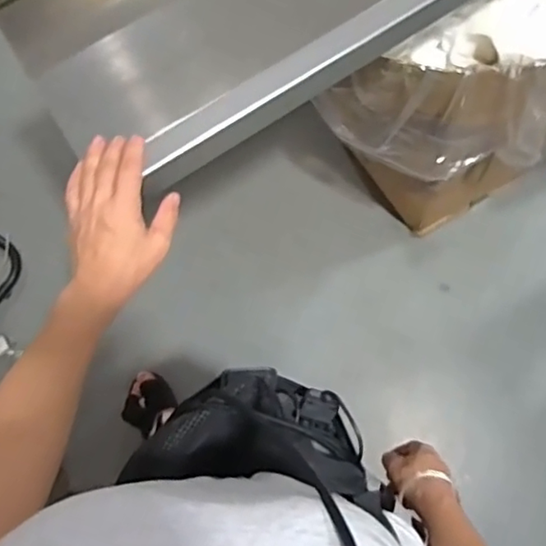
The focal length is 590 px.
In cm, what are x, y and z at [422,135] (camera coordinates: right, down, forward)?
(26.1, -24.4, 97.3)

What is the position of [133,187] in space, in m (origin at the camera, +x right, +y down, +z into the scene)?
(-0.119, -0.080, 0.517)

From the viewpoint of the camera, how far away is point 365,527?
30.8 cm

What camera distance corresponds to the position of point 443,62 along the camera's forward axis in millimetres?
935

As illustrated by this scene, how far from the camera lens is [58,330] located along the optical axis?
0.471m

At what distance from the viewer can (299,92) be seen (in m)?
0.579

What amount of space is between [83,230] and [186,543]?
0.294 metres

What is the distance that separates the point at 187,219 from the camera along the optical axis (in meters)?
1.496

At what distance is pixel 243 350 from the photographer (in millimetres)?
1494

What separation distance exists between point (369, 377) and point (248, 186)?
565mm

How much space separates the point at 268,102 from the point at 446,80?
406mm

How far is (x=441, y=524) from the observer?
556 millimetres

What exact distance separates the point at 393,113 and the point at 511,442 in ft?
2.706

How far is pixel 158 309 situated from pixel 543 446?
94.4 centimetres

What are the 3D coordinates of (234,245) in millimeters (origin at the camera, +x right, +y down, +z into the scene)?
(-90, -85, 1515)

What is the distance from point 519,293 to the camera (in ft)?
4.529

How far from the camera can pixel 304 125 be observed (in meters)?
1.486
